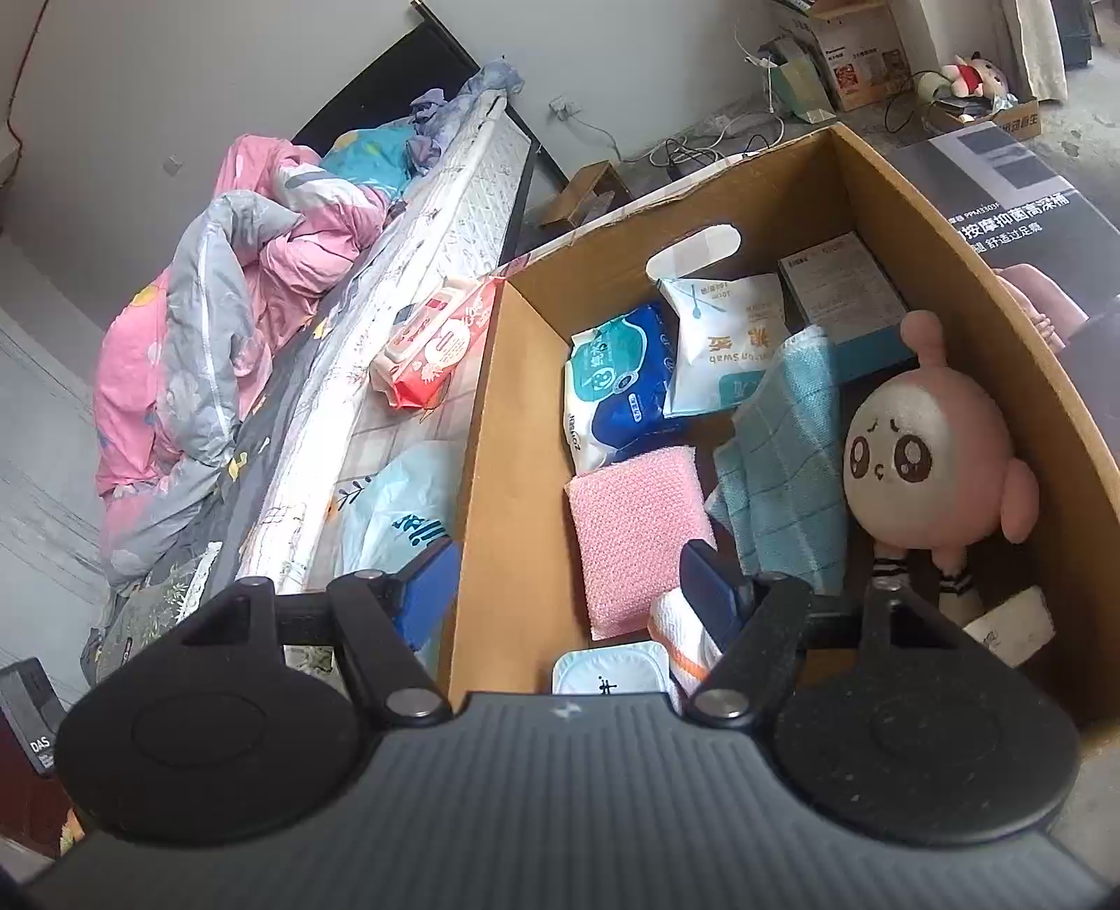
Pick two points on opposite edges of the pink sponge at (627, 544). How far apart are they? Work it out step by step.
Physical size ≈ 8.1 cm
Opposite edges: (581, 554), (710, 528)
Apparent size = sqrt((710 - 581)^2 + (554 - 528)^2) = 132 px
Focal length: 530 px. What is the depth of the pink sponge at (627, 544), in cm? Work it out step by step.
Depth = focal length * physical size / apparent size = 530 * 8.1 / 132 = 32.5 cm
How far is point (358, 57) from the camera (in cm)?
150.3
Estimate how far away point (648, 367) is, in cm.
36.3
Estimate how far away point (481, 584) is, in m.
0.259
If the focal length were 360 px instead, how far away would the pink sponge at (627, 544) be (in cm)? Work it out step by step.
Depth = focal length * physical size / apparent size = 360 * 8.1 / 132 = 22.1 cm
